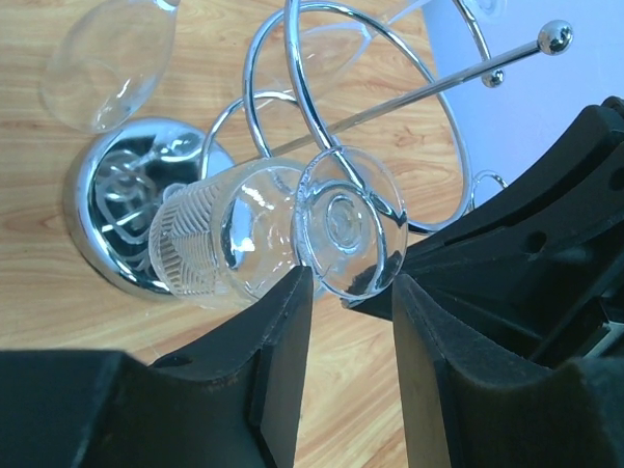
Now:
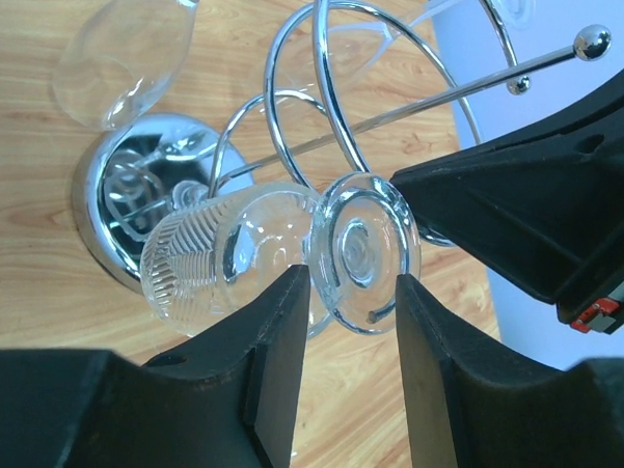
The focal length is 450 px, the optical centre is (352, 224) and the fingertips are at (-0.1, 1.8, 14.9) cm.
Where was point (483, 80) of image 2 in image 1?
[458, 75]
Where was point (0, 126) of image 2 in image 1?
out of view
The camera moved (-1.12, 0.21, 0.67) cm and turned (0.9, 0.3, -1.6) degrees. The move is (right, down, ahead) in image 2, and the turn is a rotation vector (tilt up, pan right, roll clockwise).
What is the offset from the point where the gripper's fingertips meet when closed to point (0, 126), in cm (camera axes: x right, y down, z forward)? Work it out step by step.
Match in image 1: out of view, so can't triangulate
Depth ≈ 27.7 cm
Right of the camera ≈ -22.0 cm
Down from the camera ≈ -6.2 cm
Offset = (right, down, depth) - fingertips = (-22.0, -6.2, 27.7) - (-0.1, 1.8, 14.9) = (-21.9, -8.0, 12.8) cm
Between the fingers? no
